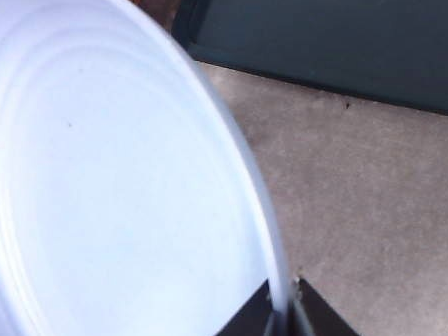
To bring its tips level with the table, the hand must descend 17.9 cm.
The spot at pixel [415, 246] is 0.0 cm above the table.
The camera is 31.1 cm above the table.
